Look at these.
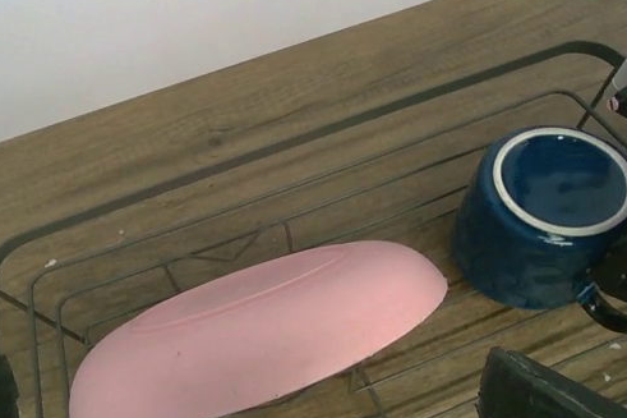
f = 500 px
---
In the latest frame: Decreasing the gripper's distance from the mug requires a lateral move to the right.
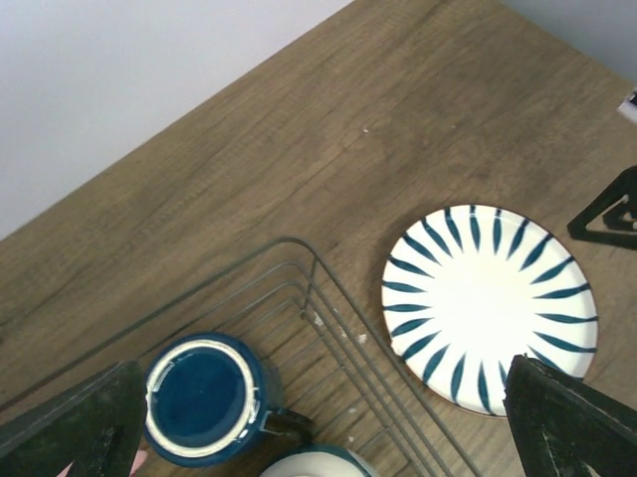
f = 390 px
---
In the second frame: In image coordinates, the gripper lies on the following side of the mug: right.
